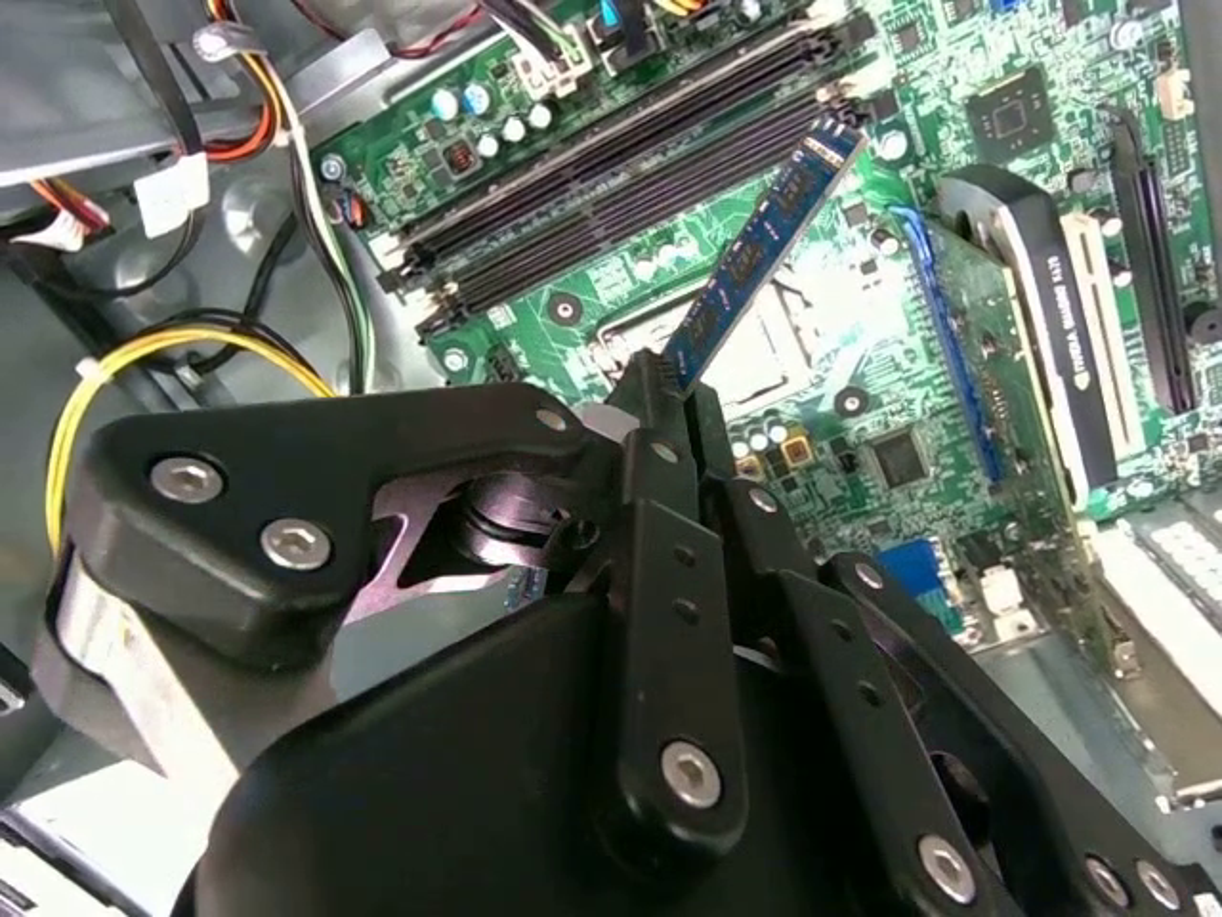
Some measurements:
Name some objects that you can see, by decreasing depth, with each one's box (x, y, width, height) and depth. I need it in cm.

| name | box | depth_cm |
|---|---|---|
| blue connector | [876, 539, 88, 97] | 29.0 |
| green motherboard | [315, 0, 907, 653] | 26.6 |
| black RAM slot | [416, 97, 405, 241] | 23.6 |
| black RAM slot | [1109, 109, 90, 306] | 22.0 |
| black RAM slot | [407, 23, 456, 243] | 21.4 |
| black solid state drive | [939, 164, 180, 338] | 17.1 |

